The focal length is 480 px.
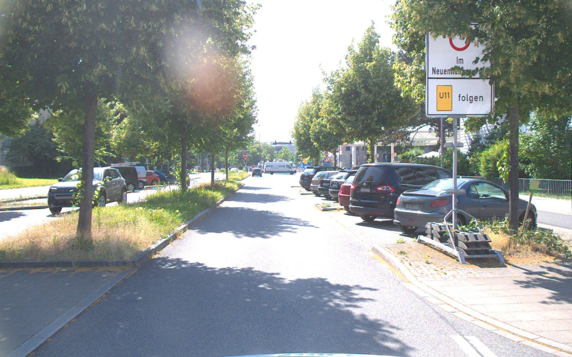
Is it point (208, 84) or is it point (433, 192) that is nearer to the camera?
point (433, 192)

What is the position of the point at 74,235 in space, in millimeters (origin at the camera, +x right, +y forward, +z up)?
(-3622, 8075, -963)

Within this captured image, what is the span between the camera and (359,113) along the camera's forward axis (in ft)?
63.7

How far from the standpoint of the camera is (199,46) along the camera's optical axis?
31.2ft

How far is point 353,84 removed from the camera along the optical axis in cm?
1895

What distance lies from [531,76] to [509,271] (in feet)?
10.1

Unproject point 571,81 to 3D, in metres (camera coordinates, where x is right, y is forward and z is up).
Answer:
(4.82, 8.26, 1.53)

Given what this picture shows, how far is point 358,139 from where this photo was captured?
20889 millimetres

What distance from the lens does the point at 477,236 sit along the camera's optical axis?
7948 millimetres

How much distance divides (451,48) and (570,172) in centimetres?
1808

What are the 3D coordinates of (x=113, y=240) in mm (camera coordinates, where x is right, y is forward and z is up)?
(-2961, 8035, -1034)

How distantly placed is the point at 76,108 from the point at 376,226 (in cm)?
773

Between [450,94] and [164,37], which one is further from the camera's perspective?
[450,94]

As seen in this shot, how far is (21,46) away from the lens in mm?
7936

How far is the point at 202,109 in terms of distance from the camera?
1818 centimetres

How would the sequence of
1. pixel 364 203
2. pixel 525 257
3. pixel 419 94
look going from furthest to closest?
1. pixel 364 203
2. pixel 419 94
3. pixel 525 257

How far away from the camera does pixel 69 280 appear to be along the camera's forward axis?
6.22 m

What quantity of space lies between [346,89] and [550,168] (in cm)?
1187

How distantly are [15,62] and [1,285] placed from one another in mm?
3560

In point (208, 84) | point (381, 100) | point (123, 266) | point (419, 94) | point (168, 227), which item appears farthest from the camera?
point (381, 100)

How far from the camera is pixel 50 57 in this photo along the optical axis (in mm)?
7945

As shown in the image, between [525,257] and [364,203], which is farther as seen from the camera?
[364,203]

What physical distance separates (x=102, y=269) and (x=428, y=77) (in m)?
6.15
